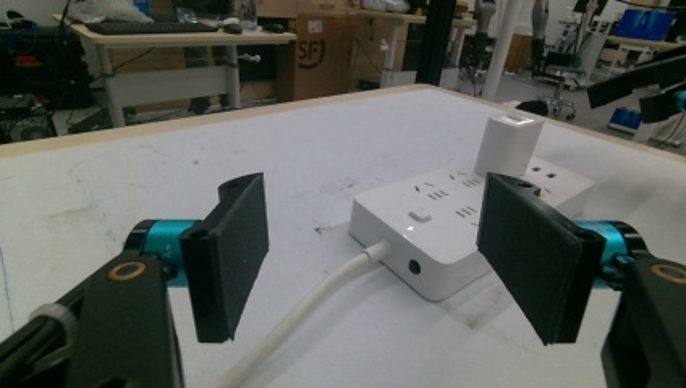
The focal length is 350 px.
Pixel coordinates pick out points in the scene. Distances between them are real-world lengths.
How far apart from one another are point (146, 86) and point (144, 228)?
1842 mm

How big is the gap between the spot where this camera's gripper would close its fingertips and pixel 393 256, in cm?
11.4

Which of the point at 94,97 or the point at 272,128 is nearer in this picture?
the point at 272,128

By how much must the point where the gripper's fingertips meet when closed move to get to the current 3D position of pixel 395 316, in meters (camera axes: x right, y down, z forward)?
(0.020, 0.061, 0.083)

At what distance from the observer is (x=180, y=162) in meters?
0.33

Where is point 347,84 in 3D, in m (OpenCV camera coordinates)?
(0.030, -0.892, 2.868)

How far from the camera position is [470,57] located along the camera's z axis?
110.78 inches

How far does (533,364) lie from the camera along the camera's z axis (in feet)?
0.58

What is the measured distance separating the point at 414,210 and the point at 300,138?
217mm

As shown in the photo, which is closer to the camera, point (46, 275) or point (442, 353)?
point (442, 353)

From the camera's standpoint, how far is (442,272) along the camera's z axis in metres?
0.20

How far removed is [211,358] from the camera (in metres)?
0.16

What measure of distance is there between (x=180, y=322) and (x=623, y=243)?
0.612 feet

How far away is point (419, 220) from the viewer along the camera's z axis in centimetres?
22.7

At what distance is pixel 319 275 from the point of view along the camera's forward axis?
0.720 feet

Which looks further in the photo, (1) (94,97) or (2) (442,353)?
(1) (94,97)

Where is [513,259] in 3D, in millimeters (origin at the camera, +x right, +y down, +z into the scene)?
(46, 18, 94)

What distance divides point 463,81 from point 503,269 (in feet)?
10.96

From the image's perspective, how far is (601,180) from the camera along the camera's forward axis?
0.39m

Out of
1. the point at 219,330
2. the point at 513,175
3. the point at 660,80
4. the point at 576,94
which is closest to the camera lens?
the point at 219,330

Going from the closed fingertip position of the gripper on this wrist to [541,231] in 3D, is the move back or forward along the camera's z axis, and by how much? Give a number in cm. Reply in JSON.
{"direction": "back", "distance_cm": 3.2}

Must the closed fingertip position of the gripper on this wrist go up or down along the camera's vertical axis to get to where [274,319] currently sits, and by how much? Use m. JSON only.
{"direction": "down", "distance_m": 0.059}

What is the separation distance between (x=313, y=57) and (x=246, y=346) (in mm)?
2616

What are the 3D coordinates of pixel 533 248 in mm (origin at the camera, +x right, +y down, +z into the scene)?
(46, 13, 85)

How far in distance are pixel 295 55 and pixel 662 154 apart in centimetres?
230.4

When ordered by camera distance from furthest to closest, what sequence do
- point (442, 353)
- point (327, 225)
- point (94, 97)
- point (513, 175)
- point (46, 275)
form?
point (94, 97), point (513, 175), point (327, 225), point (46, 275), point (442, 353)

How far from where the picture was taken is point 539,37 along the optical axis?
237.0cm
